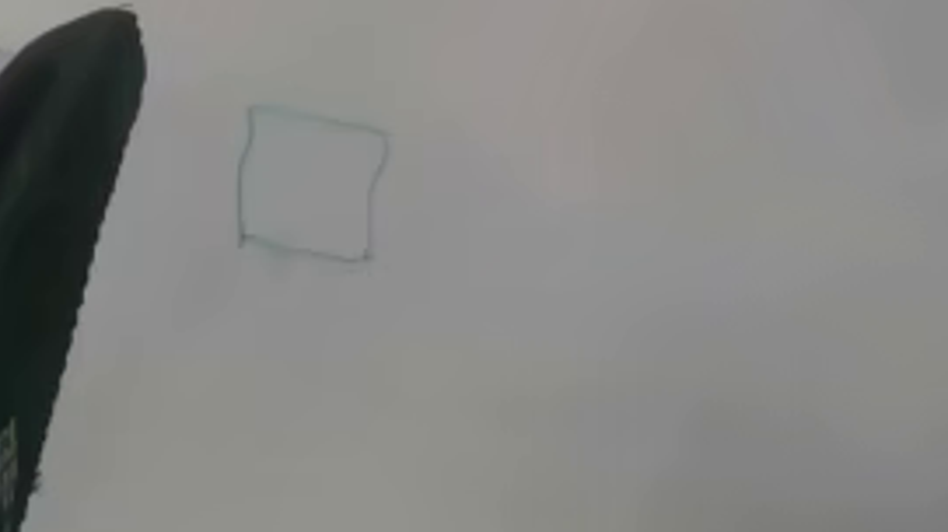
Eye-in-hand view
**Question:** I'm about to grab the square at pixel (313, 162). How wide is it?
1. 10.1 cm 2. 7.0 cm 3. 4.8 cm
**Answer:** 3

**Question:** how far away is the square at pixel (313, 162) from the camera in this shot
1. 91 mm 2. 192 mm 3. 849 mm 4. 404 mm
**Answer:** 4

